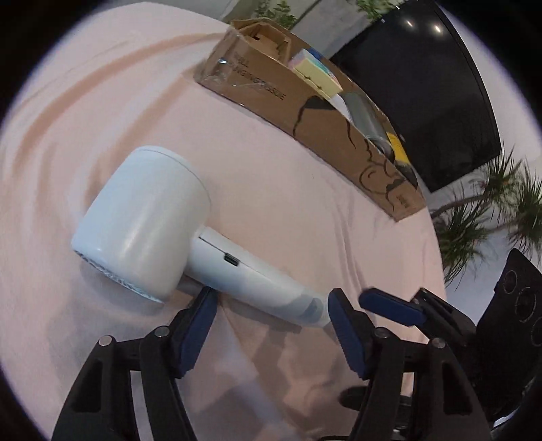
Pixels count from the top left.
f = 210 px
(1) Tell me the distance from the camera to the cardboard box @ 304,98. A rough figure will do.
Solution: 8 inches
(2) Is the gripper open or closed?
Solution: It is open.
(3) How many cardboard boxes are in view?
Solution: One
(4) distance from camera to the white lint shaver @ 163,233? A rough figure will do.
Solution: 3 inches
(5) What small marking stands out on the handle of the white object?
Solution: There is a small dark mark on the handle.
